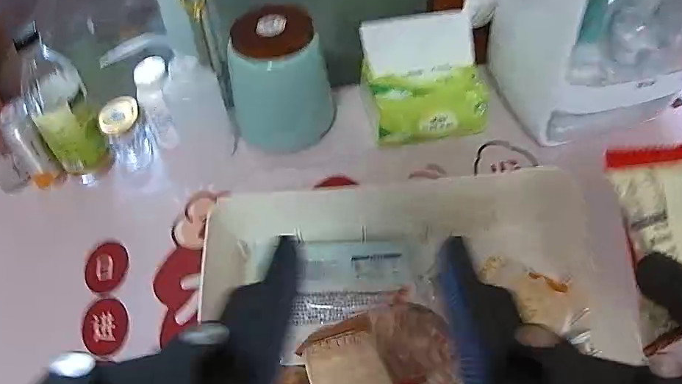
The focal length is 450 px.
Query: To slide the green tissue pack away from the teal canister, which way do I push it, left or right, from the camera's view?
Result: right
Query: To push the green tissue pack away from the teal canister, should I put my hand on the left or right side of the green tissue pack, as seen from the camera?
Result: left
